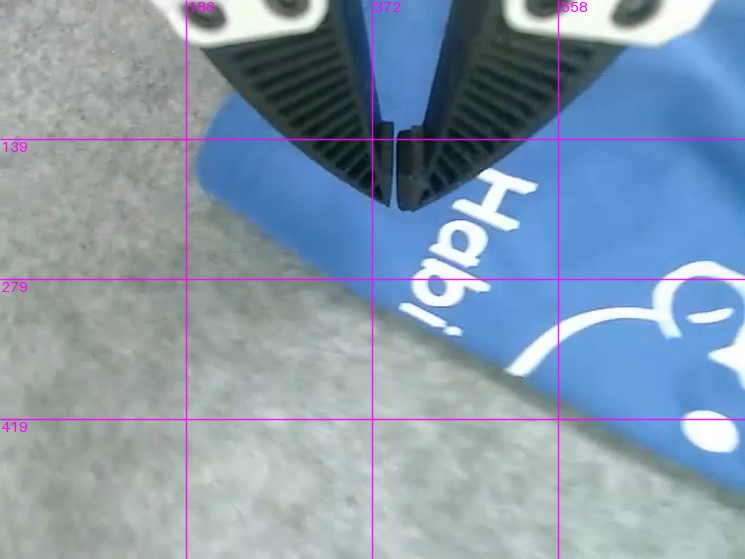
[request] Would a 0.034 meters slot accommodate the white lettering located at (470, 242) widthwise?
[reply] yes
